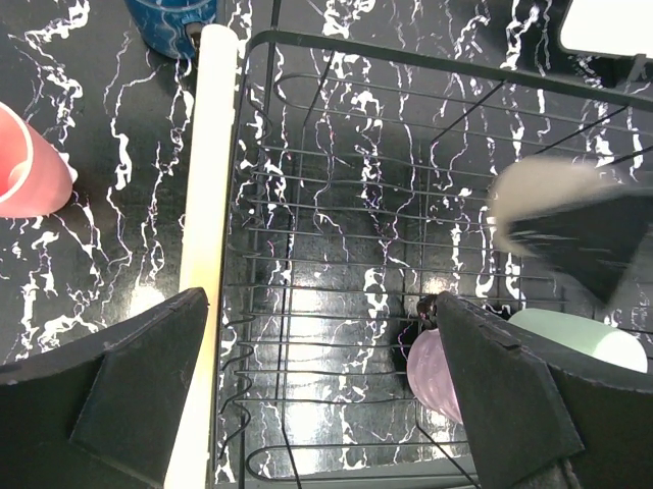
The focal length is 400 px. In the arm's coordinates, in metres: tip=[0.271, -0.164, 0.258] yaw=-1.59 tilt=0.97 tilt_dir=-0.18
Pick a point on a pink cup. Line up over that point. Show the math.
Pink cup: at (30, 162)
Spot straight below the gripper: (266, 288)
Offset right in the picture ≈ -0.167 m
Offset up in the picture ≈ 0.084 m
Picture right, in the arm's axes = (cos(yaw), sin(yaw)) = (cos(-1.59), sin(-1.59)) = (-0.019, -1.000)
Picture up, in the arm's axes = (-sin(yaw), cos(yaw)) = (1.000, -0.019)
Move = offset right × picture right + offset up × picture up = -0.167 × (-0.019, -1.000) + 0.084 × (1.000, -0.019) = (0.087, 0.165) m
New position = tip + move = (0.271, -0.164) + (0.087, 0.165) = (0.358, 0.001) m
Distance to move = √(0.087² + 0.165²) = 0.187 m
Already lined up (within 0.02 m)? 0.187 ≥ 0.02, so no
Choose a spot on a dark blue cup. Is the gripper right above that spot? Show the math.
Dark blue cup: at (169, 18)
Spot straight below the gripper: (266, 288)
Offset right in the picture ≈ -0.089 m
Offset up in the picture ≈ 0.215 m
Picture right, in the arm's axes = (cos(yaw), sin(yaw)) = (cos(-1.59), sin(-1.59)) = (-0.019, -1.000)
Picture up, in the arm's axes = (-sin(yaw), cos(yaw)) = (1.000, -0.019)
Move = offset right × picture right + offset up × picture up = -0.089 × (-0.019, -1.000) + 0.215 × (1.000, -0.019) = (0.217, 0.085) m
New position = tip + move = (0.271, -0.164) + (0.217, 0.085) = (0.488, -0.079) m
Distance to move = √(0.217² + 0.085²) = 0.233 m
Lined up (within 0.02 m)? 0.233 ≥ 0.02, so no
